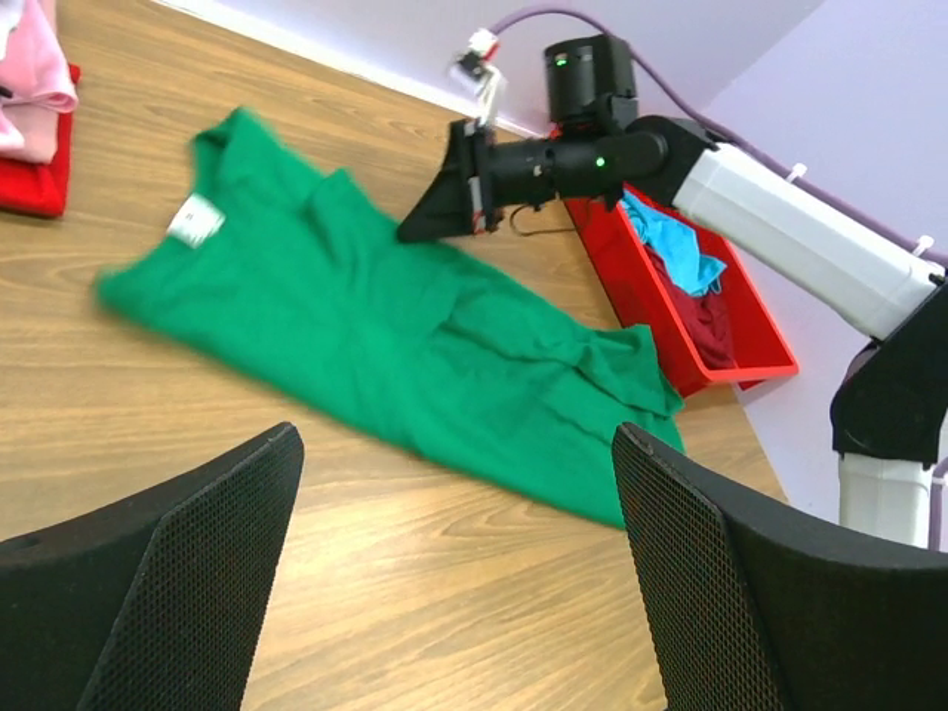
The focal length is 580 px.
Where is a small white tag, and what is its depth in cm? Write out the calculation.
Position in the image: (199, 218)
Opposite edges: (178, 210), (212, 233)
Size in pixels = sqrt((212 - 178)**2 + (233 - 210)**2) = 41 px
Physical size ~ 2.8 cm
Depth = focal length * physical size / size in pixels = 580 * 2.8 / 41 = 39.6 cm
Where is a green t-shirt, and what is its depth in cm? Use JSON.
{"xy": [416, 344], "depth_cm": 50.9}
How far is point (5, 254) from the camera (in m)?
0.347
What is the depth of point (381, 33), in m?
0.655
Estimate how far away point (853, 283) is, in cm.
39.2
